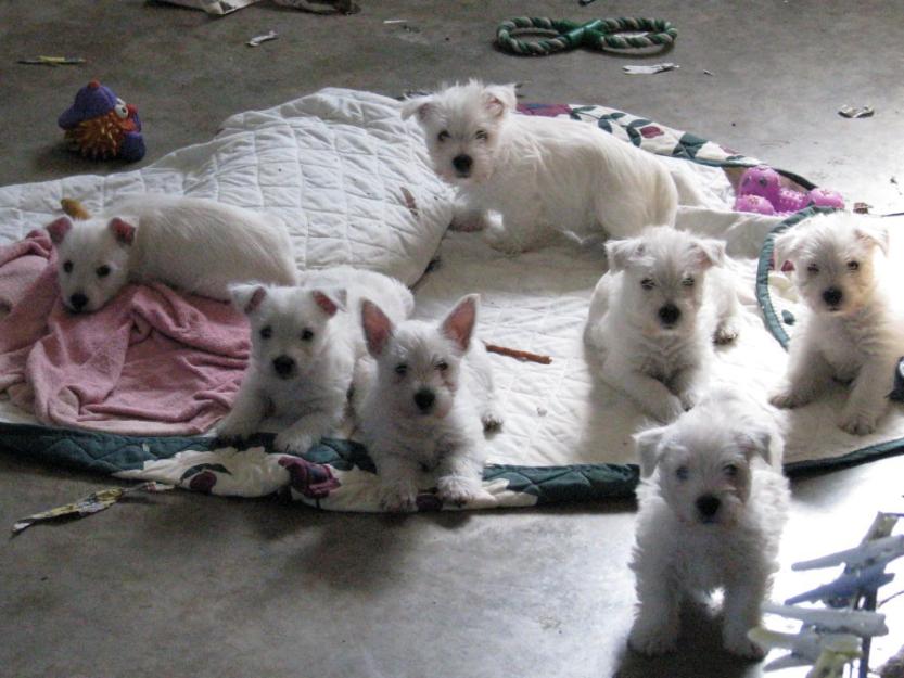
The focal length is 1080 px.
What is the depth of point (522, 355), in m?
4.961
